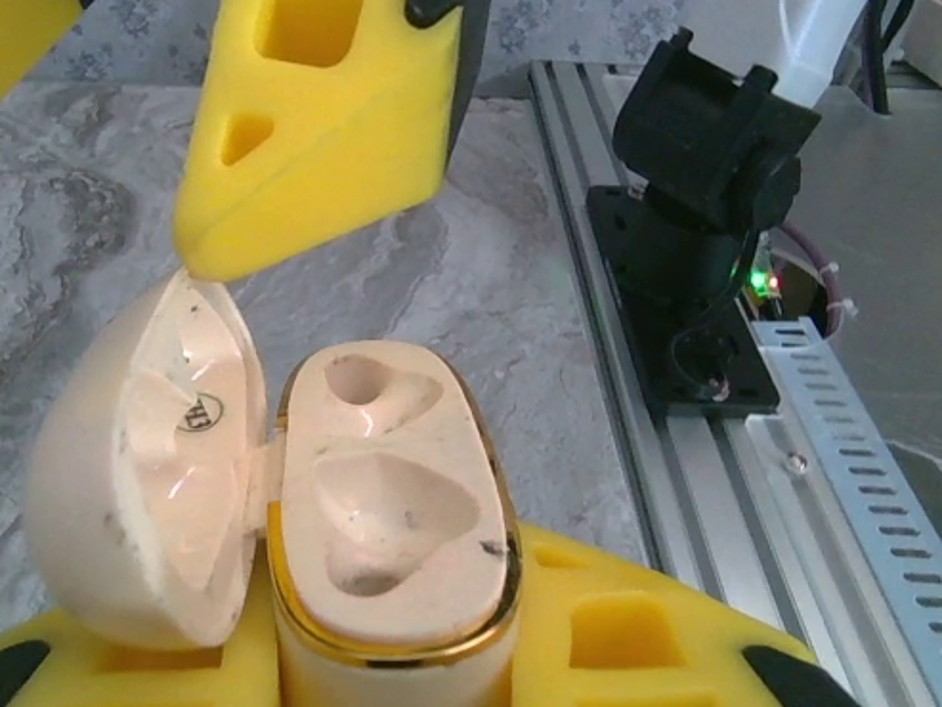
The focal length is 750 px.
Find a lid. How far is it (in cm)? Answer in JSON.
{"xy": [136, 495], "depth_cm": 5.6}
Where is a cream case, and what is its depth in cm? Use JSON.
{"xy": [375, 495], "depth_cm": 7.3}
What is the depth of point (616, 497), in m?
0.355
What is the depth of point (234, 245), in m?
0.085
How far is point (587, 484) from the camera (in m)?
0.360
